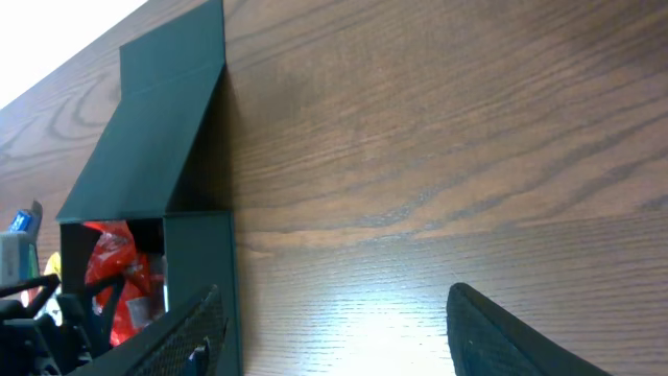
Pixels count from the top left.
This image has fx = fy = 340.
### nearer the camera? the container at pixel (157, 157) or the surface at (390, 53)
surface at (390, 53)

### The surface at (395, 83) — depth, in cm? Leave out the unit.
27.8

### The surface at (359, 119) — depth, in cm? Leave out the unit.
29.3

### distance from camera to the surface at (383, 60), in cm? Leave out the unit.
28.3

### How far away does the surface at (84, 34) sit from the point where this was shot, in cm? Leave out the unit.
52.2

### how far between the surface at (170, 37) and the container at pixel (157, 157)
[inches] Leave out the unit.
6.9

